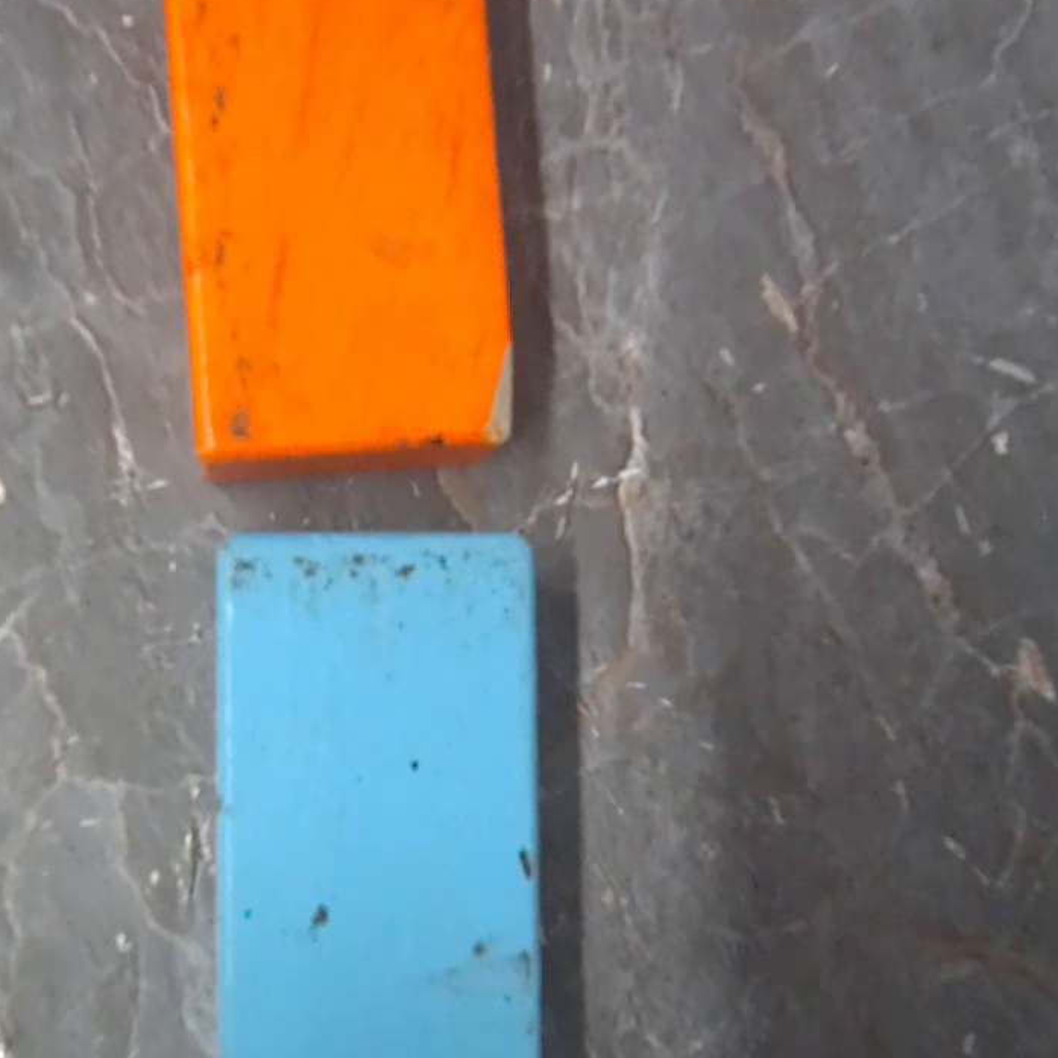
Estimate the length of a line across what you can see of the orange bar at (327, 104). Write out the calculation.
True span ≈ 2.9 cm
Edge pixels: (172, 115), (493, 93)
Span in pixels = √((493 − 172)² + (115 − 93)²) = 322 px
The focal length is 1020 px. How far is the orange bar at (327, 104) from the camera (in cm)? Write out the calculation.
Distance from the camera = focal length × true span / span in pixels = 1020 × 2.9 / 322 = 9.2 cm
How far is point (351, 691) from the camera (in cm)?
9.0
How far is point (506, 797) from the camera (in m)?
0.09
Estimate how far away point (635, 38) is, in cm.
10.9
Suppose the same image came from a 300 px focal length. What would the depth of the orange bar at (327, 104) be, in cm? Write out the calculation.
Distance from the camera = focal length × true span / span in pixels = 300 × 2.9 / 322 = 2.7 cm
